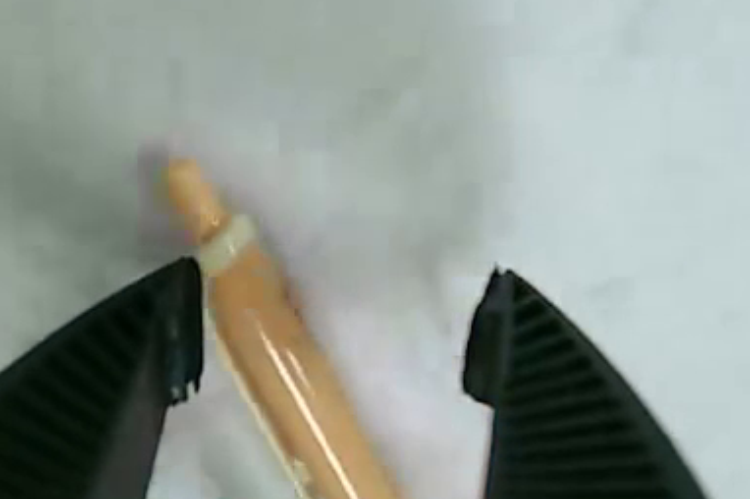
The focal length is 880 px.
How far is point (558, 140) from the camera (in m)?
0.15
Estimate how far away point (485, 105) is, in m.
0.15
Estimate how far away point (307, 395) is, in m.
0.15
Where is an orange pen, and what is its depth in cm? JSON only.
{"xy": [283, 366], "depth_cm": 15.1}
